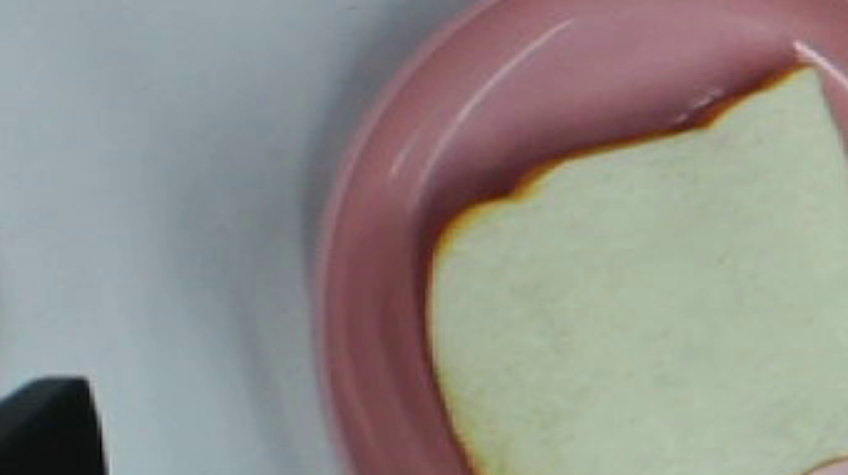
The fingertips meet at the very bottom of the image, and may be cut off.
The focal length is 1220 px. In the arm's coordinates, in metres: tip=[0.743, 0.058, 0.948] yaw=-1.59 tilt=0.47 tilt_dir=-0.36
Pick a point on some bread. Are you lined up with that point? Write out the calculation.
Bread: pixel (672, 314)
Spot straight below the gripper: (379, 309)
Error right in the image ≈ 0.077 m
Error up in the image ≈ 0.000 m
Image right, in the arm's axes = (cos(yaw), sin(yaw)) = (cos(-1.59), sin(-1.59)) = (-0.019, -1.000)
Image up, in the arm's axes = (-sin(yaw), cos(yaw)) = (1.000, -0.019)
Move = error right × image right + error up × image up = 0.077 × (-0.019, -1.000) + 0.000 × (1.000, -0.019) = (-0.001, -0.077) m
Goal = tip + move = (0.743, 0.058) + (-0.001, -0.077) = (0.742, -0.019) m
Distance to move = √((-0.001)² + (-0.077)²) = 0.077 m
Lined up (within 0.02 m)? 0.077 ≥ 0.02, so no
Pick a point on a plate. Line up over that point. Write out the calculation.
Plate: pixel (488, 68)
Spot straight below the gripper: (379, 309)
Error right in the image ≈ 0.029 m
Error up in the image ≈ 0.067 m
Image right, in the arm's axes = (cos(yaw), sin(yaw)) = (cos(-1.59), sin(-1.59)) = (-0.019, -1.000)
Image up, in the arm's axes = (-sin(yaw), cos(yaw)) = (1.000, -0.019)
Move = error right × image right + error up × image up = 0.029 × (-0.019, -1.000) + 0.067 × (1.000, -0.019) = (0.066, -0.030) m
Goal = tip + move = (0.743, 0.058) + (0.066, -0.030) = (0.809, 0.028) m
Distance to move = √(0.066² + (-0.030)²) = 0.072 m
Lined up before moving (within 0.02 m)? 0.072 ≥ 0.02, so no
